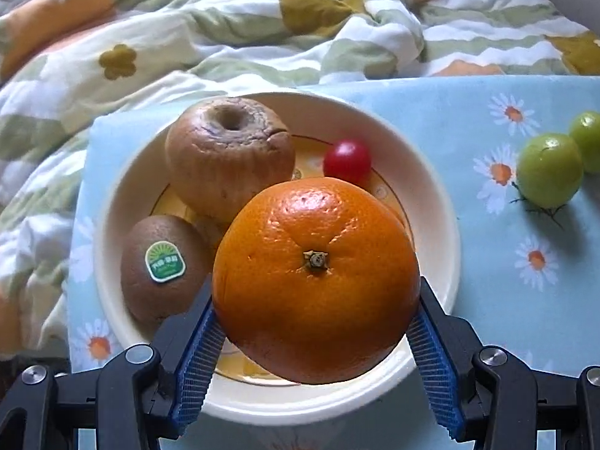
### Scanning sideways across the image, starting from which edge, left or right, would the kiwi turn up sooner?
left

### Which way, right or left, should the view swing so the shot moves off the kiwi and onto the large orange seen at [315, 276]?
right

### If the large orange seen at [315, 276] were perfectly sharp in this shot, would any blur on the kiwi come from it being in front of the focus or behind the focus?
behind the focus

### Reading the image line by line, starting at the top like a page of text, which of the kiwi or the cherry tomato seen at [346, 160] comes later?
the kiwi

